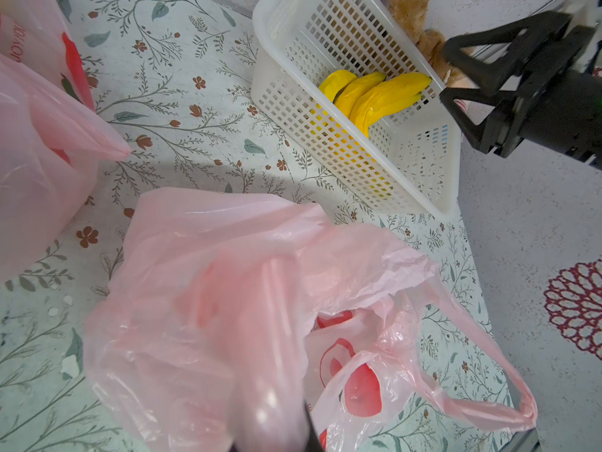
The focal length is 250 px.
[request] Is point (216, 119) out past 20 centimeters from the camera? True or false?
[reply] true
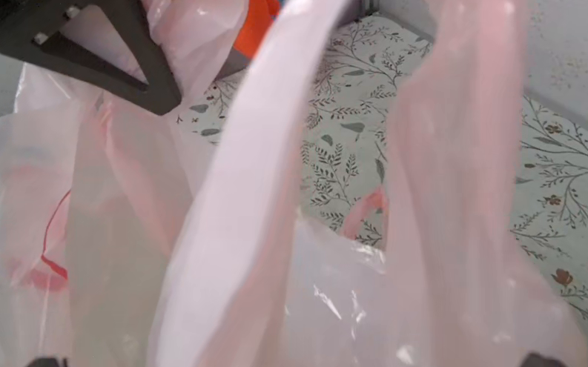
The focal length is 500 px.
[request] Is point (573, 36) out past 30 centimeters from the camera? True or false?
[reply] true
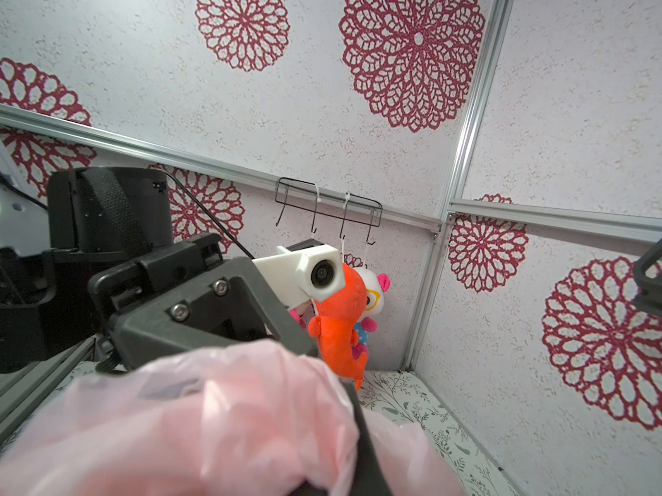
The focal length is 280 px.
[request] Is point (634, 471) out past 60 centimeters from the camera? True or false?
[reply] false
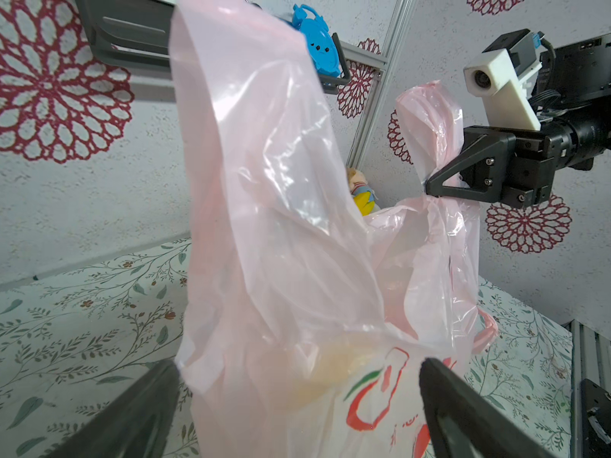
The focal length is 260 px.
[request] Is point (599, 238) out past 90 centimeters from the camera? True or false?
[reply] false
